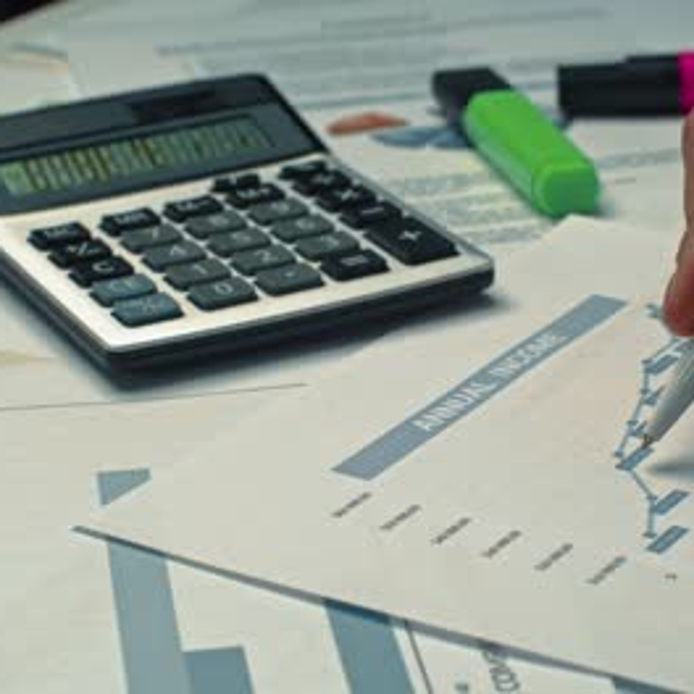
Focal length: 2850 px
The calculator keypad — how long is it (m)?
~0.096 metres
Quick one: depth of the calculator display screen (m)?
~0.767 metres
